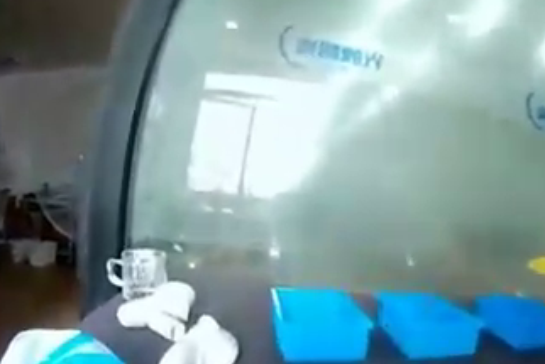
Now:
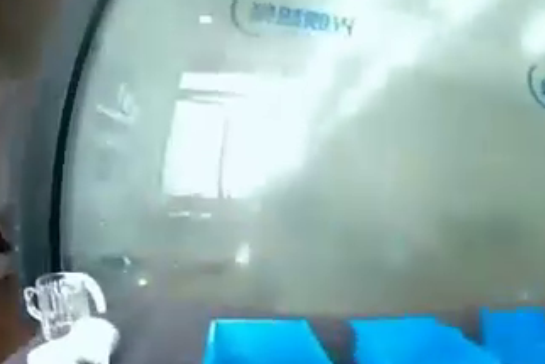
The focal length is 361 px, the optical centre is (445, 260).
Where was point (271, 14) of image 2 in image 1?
[313, 48]
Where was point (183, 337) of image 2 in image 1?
[241, 303]
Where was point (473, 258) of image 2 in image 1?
[473, 254]
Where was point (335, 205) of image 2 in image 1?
[363, 207]
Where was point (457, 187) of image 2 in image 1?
[462, 195]
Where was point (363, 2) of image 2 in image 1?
[389, 38]
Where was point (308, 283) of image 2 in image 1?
[339, 268]
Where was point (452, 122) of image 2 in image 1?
[460, 142]
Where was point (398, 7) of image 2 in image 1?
[418, 43]
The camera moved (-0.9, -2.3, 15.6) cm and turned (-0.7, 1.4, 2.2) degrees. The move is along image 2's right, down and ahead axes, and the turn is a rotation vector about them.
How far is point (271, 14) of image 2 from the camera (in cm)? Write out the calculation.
In image 1: (313, 48)
Lens distortion: too large to triangulate
Depth ≈ 47.2 cm
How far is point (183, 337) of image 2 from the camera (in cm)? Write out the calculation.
In image 1: (241, 303)
Lens distortion: too large to triangulate
Depth ≈ 39.6 cm
